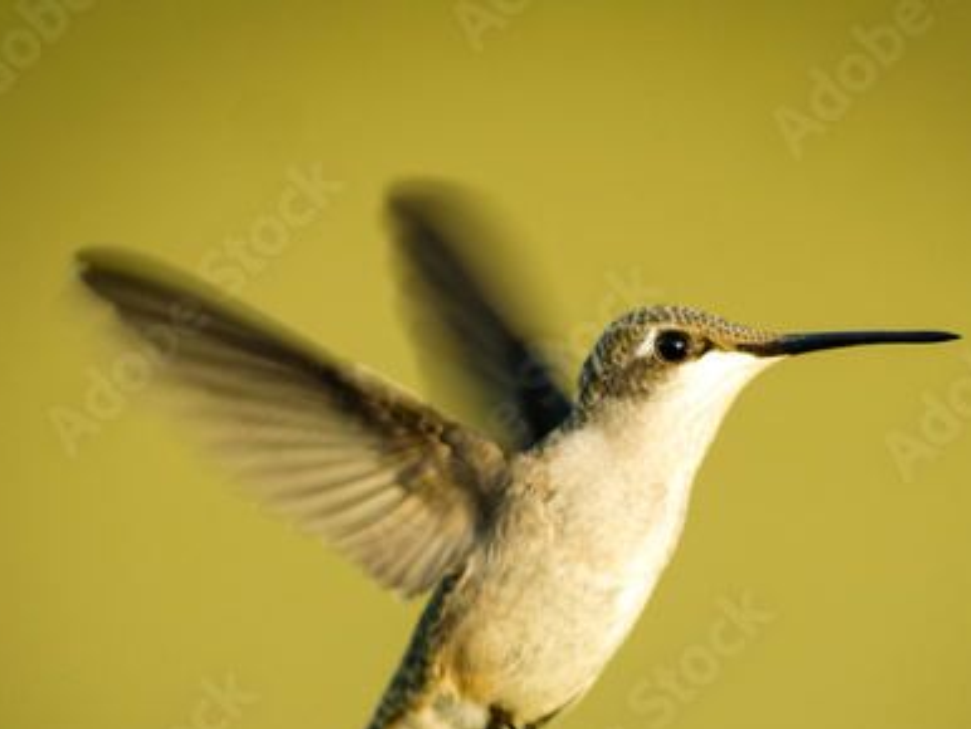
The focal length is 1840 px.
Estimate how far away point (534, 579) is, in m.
0.181
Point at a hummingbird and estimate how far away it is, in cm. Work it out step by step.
Position in the image: (464, 488)
Opposite edges: (79, 262), (652, 586)
Size in the image = sqrt((652 - 79)^2 + (586 - 262)^2) = 658 px
True size: about 6.5 cm
Depth = focal length * true size / size in the image = 1840 * 6.5 / 658 = 18.2 cm
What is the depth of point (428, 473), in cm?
18.6
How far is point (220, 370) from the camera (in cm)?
16.9
